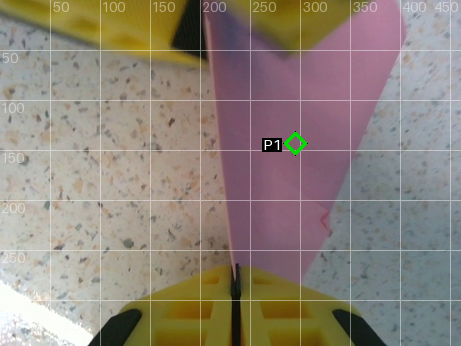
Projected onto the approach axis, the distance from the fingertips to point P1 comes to 4.7 cm.
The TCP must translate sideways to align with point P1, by 2.6 cm right.
